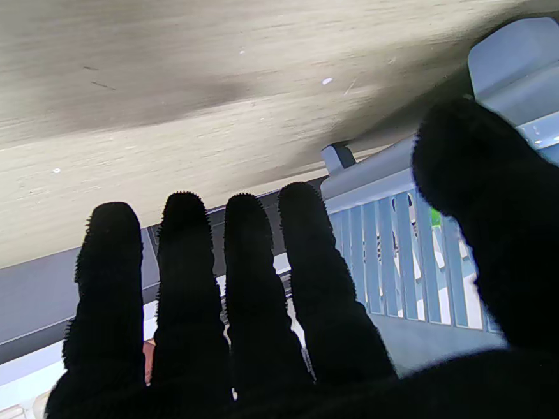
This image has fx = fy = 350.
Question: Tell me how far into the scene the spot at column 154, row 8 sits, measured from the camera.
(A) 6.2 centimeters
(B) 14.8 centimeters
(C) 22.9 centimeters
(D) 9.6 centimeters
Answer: (D)

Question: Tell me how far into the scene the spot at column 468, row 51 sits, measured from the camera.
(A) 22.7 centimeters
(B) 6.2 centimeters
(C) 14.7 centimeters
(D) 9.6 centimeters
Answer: (A)

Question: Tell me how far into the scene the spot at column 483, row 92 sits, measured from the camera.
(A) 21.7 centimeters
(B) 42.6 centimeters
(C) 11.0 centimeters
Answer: (A)

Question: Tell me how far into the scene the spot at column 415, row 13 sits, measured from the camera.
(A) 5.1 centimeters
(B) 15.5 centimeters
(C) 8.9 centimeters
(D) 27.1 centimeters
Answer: (B)

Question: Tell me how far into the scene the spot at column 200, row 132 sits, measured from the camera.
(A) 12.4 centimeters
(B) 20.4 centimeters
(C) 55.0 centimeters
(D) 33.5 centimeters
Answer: (B)

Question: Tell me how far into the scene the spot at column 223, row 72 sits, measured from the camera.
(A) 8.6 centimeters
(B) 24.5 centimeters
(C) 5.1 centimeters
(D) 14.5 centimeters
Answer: (D)

